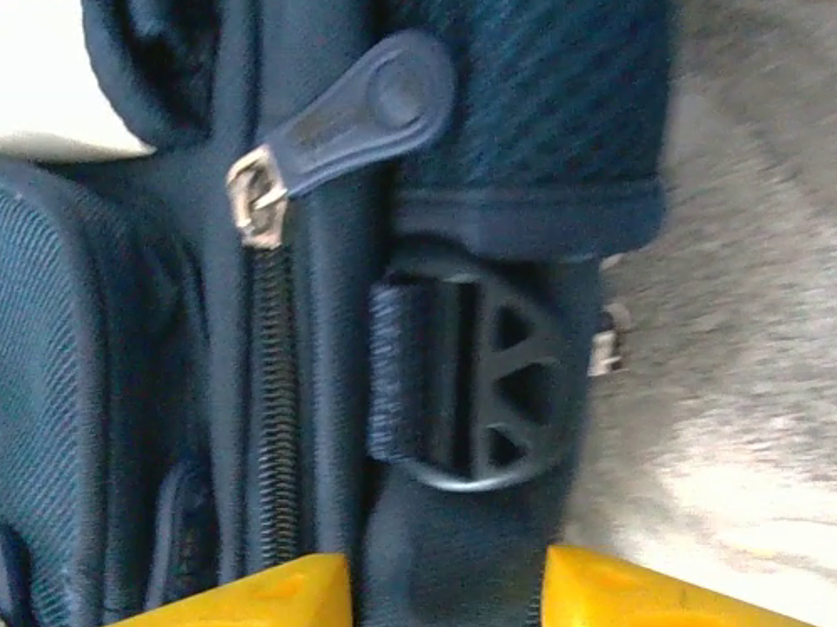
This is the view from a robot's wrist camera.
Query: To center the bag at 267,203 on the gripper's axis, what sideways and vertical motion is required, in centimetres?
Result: 2.7 centimetres to the left, 4.8 centimetres up.
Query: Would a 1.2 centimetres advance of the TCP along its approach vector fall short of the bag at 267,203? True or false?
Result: True.
